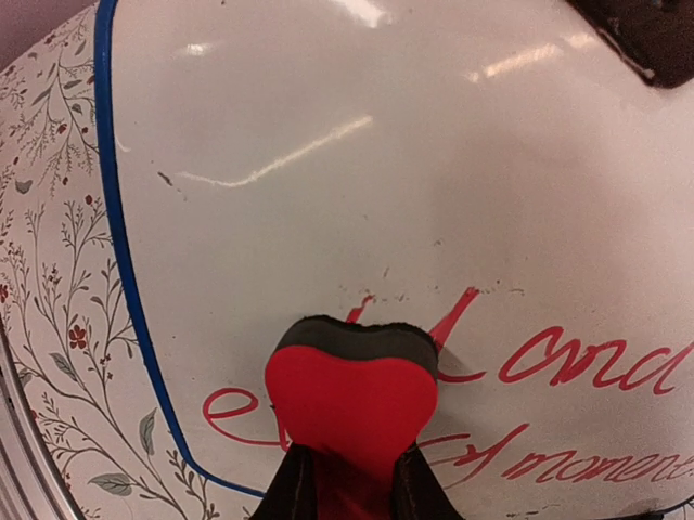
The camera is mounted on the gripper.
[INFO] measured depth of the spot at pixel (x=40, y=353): 18.1 cm
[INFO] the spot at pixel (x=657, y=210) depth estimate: 6.3 cm
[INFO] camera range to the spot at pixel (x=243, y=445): 12.6 cm
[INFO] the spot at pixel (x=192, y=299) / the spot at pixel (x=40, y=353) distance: 19.2 cm
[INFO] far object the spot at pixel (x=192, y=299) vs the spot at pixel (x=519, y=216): the spot at pixel (x=192, y=299)
